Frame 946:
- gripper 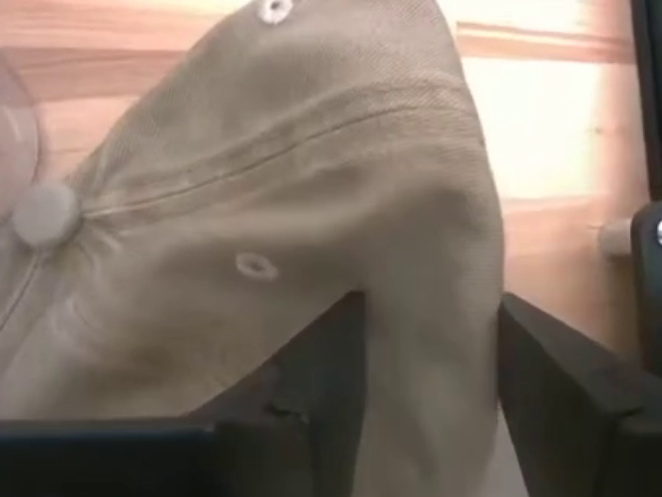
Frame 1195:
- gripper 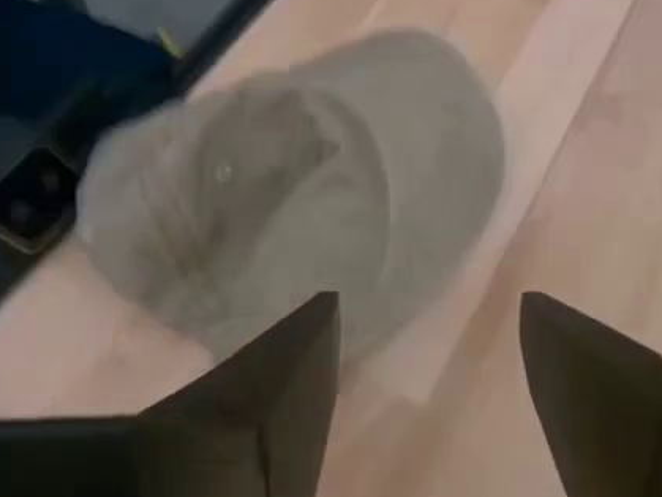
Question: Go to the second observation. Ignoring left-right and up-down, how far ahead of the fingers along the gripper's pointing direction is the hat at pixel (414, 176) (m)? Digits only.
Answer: 0.121

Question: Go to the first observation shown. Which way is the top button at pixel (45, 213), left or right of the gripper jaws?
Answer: left

